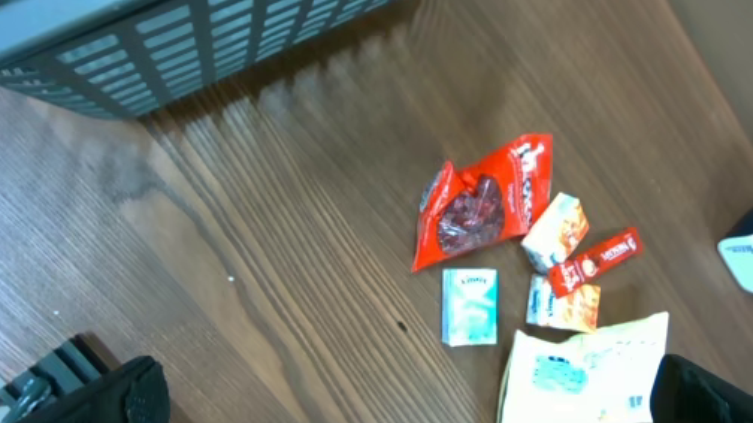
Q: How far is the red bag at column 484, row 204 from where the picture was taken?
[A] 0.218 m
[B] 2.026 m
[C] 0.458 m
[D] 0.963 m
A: C
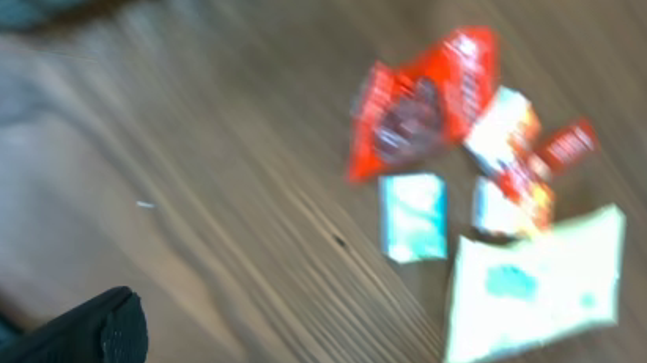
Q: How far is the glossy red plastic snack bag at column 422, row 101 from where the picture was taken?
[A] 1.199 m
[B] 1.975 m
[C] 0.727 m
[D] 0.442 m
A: D
